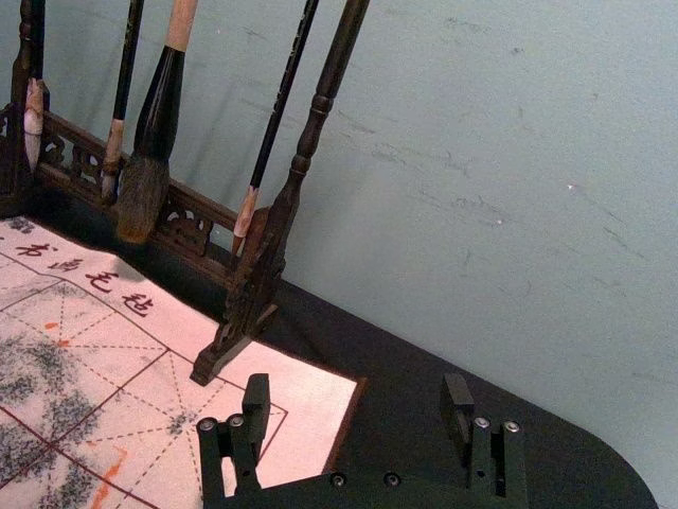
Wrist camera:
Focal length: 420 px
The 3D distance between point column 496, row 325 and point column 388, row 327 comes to 10.5 cm.
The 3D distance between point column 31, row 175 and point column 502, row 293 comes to 43.3 cm.
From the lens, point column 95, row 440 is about 23.3 cm away.
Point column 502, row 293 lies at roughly 39.0 cm from the camera.
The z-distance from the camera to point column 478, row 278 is 39.2 cm.
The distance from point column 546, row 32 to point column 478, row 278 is 21.0 cm.
